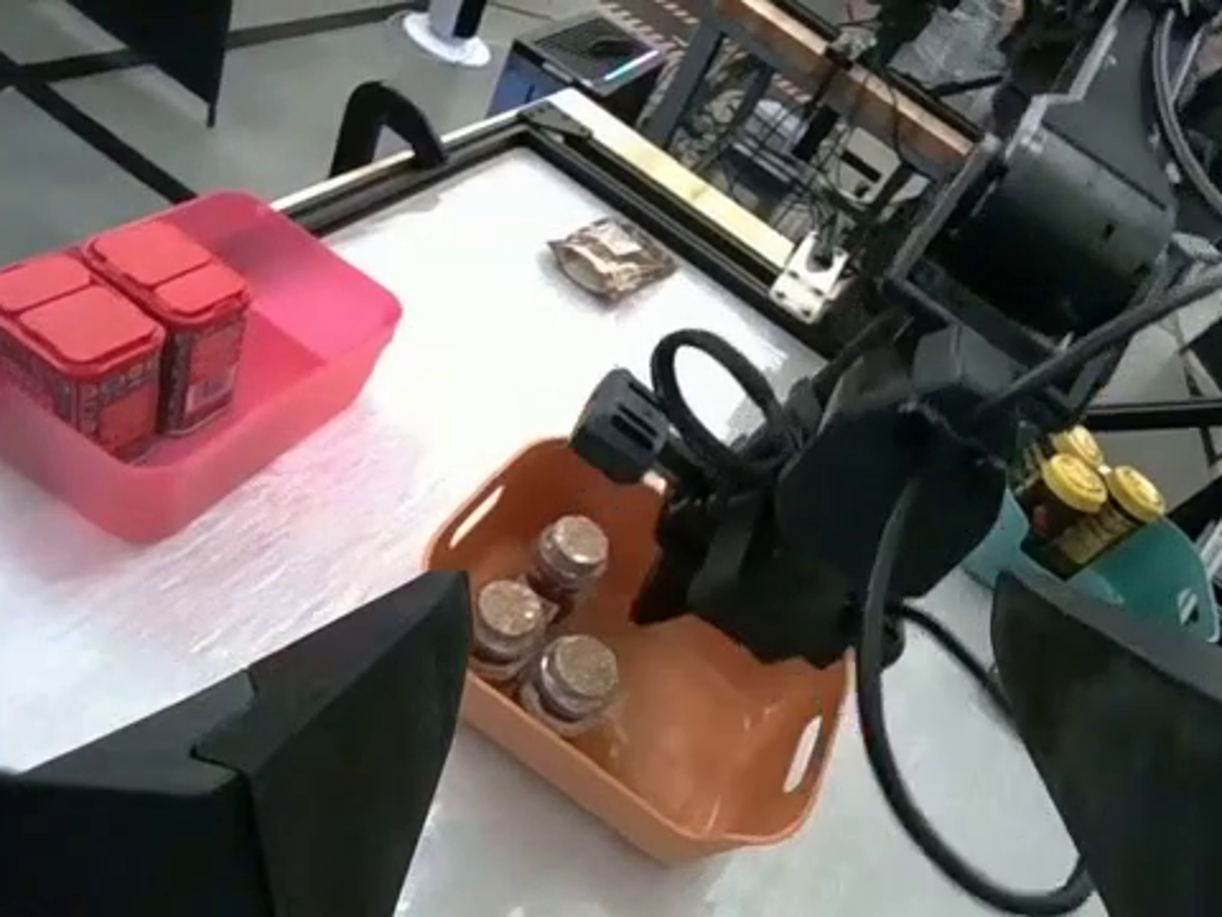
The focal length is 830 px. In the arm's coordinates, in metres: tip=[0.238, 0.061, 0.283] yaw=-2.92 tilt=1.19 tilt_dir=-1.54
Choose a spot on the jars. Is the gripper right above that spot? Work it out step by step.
Jars: pixel (505, 620)
Going straight down, the gripper lands: below the image
Gap right in the image: about 0.016 m
Gap up in the image: about 0.149 m
Image right, in the arm's axes = (cos(yaw), sin(yaw)) = (cos(-2.92), sin(-2.92)) = (-0.976, -0.220)
Image up, in the arm's axes = (-sin(yaw), cos(yaw)) = (0.220, -0.976)
Move = gap right * image right + gap up * image up = 0.016 * (-0.976, -0.220) + 0.149 * (0.220, -0.976) = (0.017, -0.149) m
Target = tip + move = (0.238, 0.061) + (0.017, -0.149) = (0.255, -0.088) m
Distance to move = sqrt(0.017^2 + (-0.149)^2) = 0.150 m
Lined up (within 0.02 m)? 0.150 >= 0.02, so no
